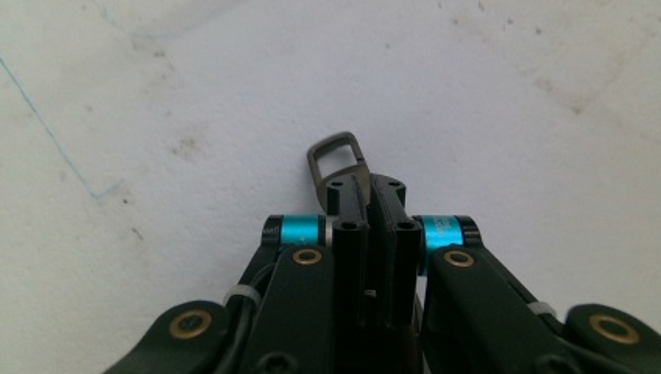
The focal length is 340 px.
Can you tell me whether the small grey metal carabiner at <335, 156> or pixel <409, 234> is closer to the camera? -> Pixel <409, 234>, by the look of it.
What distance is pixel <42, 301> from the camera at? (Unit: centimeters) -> The camera is 12.9 centimeters from pixel <42, 301>.
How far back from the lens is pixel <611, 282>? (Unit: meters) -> About 0.125 meters.
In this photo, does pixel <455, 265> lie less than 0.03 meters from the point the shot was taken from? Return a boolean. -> false
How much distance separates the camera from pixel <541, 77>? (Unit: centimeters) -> The camera is 15.7 centimeters from pixel <541, 77>.
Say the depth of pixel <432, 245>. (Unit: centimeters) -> The camera is 8.1 centimeters from pixel <432, 245>.
